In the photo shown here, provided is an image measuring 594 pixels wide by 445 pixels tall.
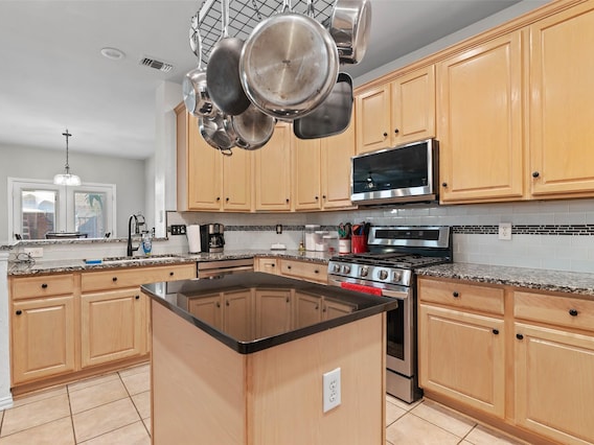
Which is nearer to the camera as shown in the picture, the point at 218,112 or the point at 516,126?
the point at 218,112

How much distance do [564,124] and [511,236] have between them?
790mm

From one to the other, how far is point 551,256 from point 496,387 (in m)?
0.92

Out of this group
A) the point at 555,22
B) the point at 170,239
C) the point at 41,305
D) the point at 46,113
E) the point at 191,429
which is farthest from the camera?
the point at 46,113

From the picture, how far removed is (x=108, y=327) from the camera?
2602 millimetres

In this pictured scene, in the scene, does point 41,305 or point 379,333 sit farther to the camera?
point 41,305

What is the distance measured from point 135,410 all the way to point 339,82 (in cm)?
230

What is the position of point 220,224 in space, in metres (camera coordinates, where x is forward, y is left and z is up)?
(3.68, 0.84, -0.02)

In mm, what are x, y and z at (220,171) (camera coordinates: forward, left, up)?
(3471, 794, 524)

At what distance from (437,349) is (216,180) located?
8.17 feet

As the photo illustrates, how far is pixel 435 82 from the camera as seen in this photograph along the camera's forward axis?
245 cm

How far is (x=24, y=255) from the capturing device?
2.67m

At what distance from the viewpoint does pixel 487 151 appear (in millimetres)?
2201

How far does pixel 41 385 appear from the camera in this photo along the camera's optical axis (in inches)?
94.4

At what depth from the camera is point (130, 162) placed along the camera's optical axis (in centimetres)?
732

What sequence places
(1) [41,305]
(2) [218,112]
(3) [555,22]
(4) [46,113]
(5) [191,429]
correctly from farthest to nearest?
1. (4) [46,113]
2. (1) [41,305]
3. (3) [555,22]
4. (2) [218,112]
5. (5) [191,429]

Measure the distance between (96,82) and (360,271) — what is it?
3.35 metres

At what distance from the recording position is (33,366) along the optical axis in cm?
233

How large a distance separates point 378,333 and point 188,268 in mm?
2186

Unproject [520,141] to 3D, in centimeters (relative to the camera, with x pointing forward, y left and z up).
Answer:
(206, -136, 49)

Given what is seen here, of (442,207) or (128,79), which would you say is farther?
(128,79)

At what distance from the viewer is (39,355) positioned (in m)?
2.34

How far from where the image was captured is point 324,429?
3.24 ft
